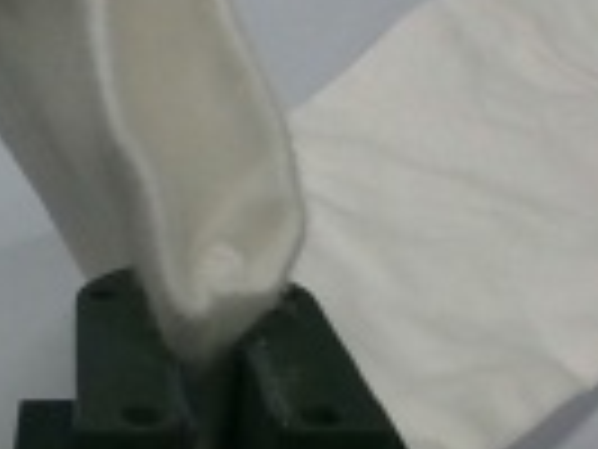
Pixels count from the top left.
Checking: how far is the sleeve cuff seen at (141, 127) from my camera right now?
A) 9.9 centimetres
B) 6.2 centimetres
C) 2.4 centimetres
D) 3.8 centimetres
A
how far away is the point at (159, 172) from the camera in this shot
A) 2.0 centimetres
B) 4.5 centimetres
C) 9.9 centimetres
C
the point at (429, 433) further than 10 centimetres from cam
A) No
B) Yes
B
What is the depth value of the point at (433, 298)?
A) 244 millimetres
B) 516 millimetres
A
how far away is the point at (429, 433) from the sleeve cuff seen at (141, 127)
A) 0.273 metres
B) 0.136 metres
B
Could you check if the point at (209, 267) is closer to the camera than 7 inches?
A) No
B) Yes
B
